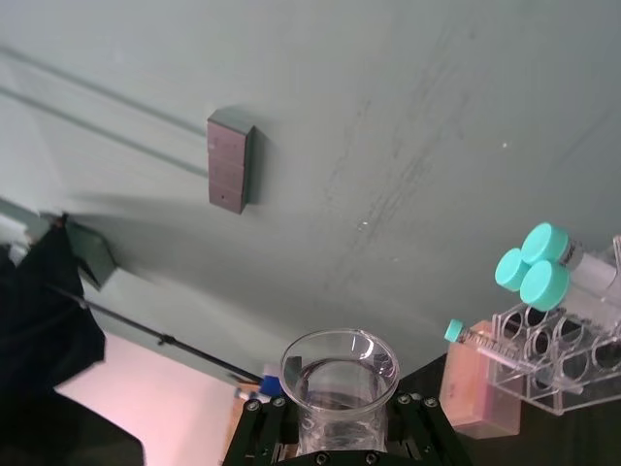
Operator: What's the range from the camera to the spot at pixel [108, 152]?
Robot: 40.5 in.
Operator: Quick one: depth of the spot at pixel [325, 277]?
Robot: 45.0 in.
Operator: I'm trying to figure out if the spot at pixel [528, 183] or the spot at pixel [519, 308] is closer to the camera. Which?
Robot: The spot at pixel [519, 308].
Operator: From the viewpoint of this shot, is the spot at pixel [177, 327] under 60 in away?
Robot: No.
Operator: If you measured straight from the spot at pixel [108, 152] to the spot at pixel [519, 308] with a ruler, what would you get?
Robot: 40.8 in.
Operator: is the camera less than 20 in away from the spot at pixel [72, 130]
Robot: No.
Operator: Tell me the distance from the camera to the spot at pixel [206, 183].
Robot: 39.0 in.
